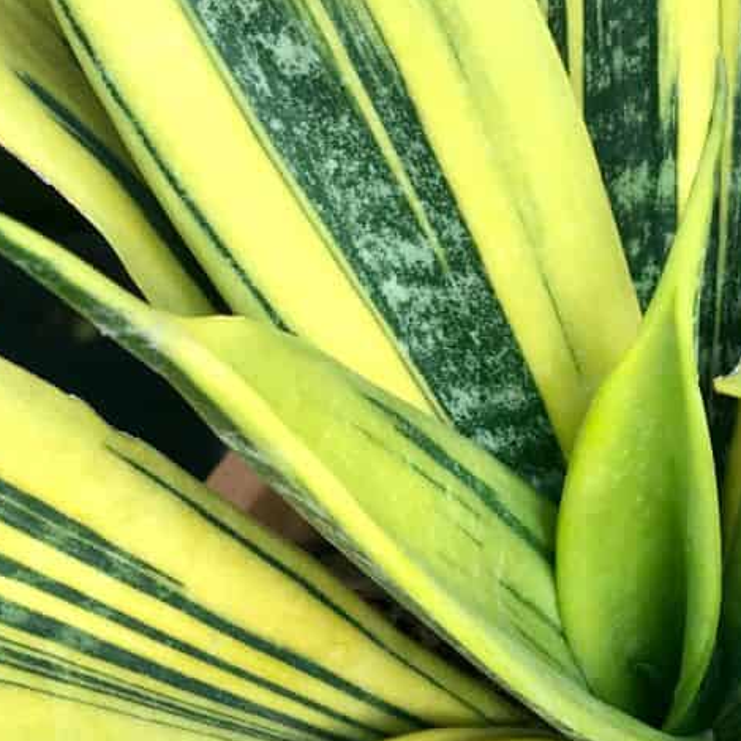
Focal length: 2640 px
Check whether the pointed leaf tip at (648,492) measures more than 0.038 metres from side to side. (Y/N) N.
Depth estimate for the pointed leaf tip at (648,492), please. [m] 0.382 metres, roughly.
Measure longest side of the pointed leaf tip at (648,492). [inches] close to 3.6 inches
